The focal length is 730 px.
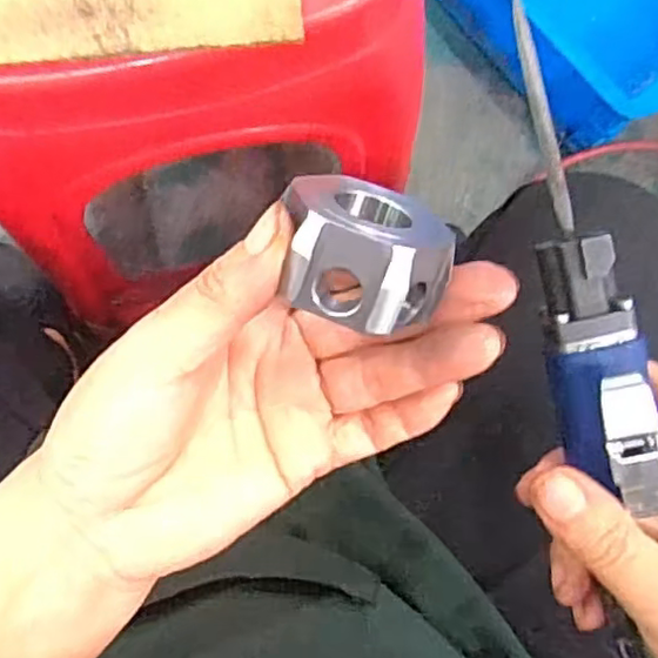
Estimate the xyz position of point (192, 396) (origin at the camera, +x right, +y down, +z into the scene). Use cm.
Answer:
(-3.9, 1.9, 20.2)

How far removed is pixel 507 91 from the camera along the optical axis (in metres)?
0.919

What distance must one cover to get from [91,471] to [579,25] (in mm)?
925

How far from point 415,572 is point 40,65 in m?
0.323

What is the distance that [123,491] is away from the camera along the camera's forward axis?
203 mm

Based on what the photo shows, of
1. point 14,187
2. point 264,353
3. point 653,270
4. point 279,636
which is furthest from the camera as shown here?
point 14,187

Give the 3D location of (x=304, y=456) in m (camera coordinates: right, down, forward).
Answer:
(-0.008, 0.041, 0.233)

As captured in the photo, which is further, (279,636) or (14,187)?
(14,187)

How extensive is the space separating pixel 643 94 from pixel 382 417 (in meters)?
0.721

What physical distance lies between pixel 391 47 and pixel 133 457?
1.095 feet

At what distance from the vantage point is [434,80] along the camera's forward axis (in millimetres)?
871

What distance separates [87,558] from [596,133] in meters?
0.781

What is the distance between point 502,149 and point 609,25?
8.56 inches

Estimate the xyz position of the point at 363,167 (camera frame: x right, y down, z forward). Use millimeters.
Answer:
(25, -122, 559)

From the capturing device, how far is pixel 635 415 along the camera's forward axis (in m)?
0.232

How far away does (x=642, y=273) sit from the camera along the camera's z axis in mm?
412

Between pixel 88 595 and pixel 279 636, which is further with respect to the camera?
pixel 279 636

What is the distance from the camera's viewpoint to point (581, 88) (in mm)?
820

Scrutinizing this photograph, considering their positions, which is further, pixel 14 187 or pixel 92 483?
pixel 14 187

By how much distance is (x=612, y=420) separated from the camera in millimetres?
232

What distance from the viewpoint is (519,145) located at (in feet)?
3.037

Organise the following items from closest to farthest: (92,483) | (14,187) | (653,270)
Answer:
(92,483), (653,270), (14,187)

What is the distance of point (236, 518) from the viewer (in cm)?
22.5
